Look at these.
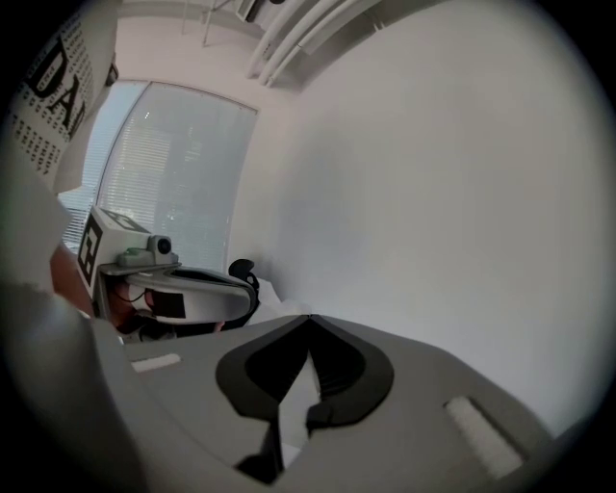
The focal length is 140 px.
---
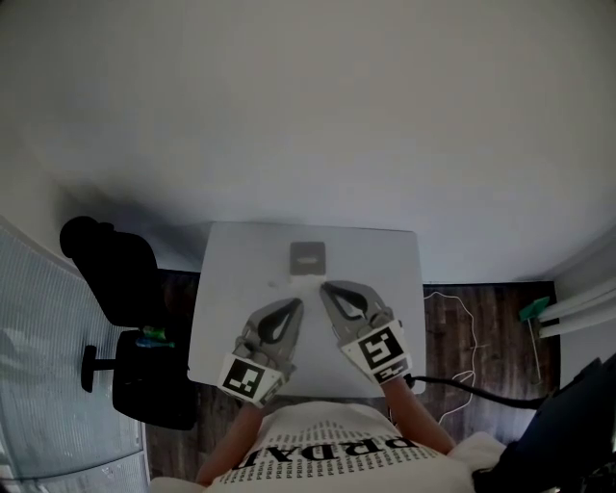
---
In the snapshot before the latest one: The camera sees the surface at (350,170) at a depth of 53.4 cm.
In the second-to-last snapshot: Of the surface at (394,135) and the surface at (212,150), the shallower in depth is the surface at (394,135).
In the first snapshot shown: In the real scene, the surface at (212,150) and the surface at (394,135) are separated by 122.3 cm, point to point.
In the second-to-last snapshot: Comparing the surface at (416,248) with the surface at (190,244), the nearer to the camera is the surface at (416,248).
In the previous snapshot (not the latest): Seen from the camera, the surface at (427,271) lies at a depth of 30.1 cm.
